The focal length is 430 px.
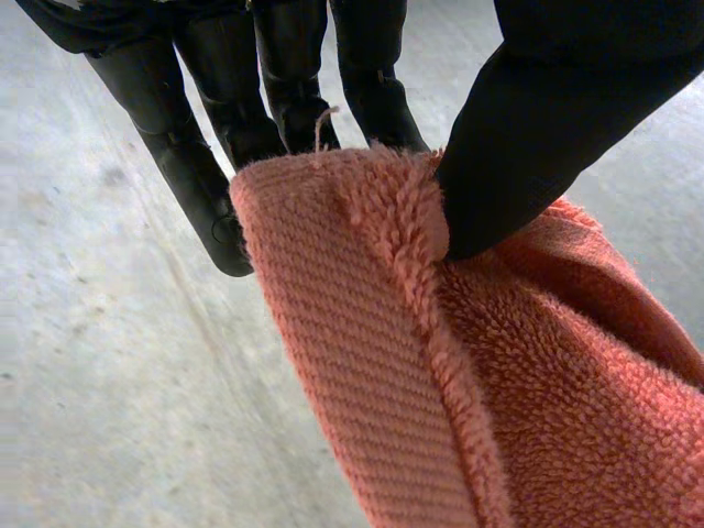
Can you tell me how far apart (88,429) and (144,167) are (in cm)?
49.2

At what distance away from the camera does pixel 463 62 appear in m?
1.365

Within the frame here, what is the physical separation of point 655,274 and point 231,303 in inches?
41.86

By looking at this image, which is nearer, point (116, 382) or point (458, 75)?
point (116, 382)

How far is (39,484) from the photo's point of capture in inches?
21.86

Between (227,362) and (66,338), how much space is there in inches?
9.49

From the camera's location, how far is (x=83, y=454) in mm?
584

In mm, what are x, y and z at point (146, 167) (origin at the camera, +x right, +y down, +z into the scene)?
(-406, -197, 846)

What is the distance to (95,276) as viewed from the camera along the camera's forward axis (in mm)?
710

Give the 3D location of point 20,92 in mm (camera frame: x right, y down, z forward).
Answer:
(-661, -348, 851)

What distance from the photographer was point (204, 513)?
1.936 feet

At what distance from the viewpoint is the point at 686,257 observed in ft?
3.902

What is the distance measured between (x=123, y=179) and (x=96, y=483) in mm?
527

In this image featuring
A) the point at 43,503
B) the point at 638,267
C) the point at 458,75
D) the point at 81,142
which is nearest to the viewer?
the point at 43,503

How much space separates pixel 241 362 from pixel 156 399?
0.135 metres

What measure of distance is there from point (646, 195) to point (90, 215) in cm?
145.3

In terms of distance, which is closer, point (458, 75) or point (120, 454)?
point (120, 454)

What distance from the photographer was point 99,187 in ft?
2.607

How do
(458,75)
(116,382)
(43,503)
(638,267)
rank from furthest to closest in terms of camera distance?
(458,75) → (638,267) → (116,382) → (43,503)

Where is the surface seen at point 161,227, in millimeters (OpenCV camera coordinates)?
(-352, -75, 790)

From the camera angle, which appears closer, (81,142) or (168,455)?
(168,455)

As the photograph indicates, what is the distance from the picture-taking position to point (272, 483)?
63.2 cm

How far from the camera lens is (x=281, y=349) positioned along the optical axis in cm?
73.9
